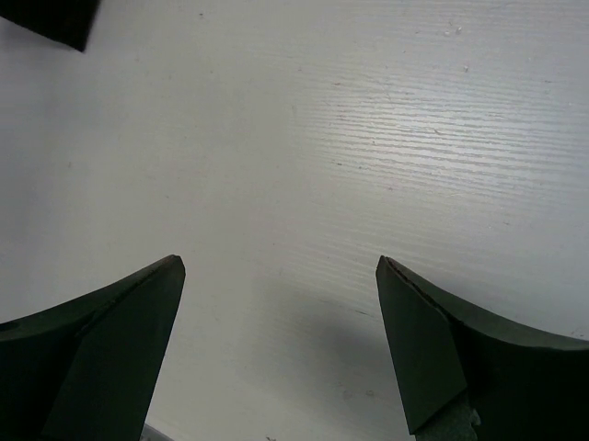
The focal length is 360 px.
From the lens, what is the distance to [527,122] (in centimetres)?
19.2

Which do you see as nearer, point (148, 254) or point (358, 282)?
point (358, 282)

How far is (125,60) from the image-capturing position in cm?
30.8

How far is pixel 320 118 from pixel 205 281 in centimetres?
14.9

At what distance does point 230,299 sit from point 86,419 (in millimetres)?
189

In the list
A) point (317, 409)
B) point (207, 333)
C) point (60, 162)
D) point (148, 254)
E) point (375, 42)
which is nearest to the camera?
point (375, 42)

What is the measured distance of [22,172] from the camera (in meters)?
0.371

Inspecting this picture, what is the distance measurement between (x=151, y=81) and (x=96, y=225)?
139 millimetres

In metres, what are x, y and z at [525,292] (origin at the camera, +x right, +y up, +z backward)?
(0.125, -0.036, -0.194)

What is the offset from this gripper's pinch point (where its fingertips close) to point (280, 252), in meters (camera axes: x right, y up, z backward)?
(-0.004, -0.002, -0.103)

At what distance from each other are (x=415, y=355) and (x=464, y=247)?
0.398 ft

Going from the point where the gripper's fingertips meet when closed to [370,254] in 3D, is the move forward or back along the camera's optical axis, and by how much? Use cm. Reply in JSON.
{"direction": "forward", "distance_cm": 7.8}

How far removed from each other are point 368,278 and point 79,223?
275 mm

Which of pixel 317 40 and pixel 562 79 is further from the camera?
pixel 317 40

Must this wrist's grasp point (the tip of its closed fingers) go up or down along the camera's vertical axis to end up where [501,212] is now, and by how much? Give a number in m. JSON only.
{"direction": "up", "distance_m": 0.024}

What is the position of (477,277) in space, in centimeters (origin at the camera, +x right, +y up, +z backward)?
(10.3, -2.9, -20.3)

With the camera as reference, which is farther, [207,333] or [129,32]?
[129,32]

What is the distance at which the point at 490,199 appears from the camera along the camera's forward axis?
200mm

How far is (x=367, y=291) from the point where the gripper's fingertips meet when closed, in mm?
98

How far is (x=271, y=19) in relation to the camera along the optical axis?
0.251 metres

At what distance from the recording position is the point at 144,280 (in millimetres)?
113

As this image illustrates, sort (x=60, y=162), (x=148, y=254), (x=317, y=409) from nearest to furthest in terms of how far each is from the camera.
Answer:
(x=317, y=409)
(x=148, y=254)
(x=60, y=162)

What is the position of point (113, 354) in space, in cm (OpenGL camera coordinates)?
(-4.7, -3.4, -9.3)

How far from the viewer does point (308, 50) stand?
24.1 centimetres

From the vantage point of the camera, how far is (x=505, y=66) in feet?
0.640

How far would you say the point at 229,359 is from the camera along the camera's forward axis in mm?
272

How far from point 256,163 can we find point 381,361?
0.157 meters
